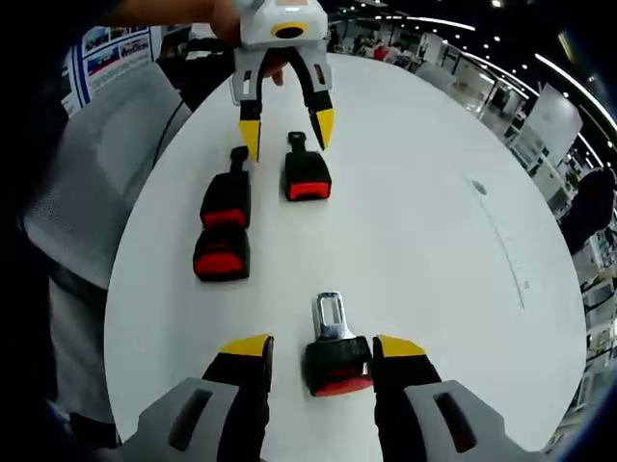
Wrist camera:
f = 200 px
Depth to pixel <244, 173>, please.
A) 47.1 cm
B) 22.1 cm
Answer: B)
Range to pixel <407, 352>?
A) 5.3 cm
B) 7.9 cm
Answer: B)
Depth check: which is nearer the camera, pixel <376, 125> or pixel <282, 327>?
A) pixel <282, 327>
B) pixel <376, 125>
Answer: A)
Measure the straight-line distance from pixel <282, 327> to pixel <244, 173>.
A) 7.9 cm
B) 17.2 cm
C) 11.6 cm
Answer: B)
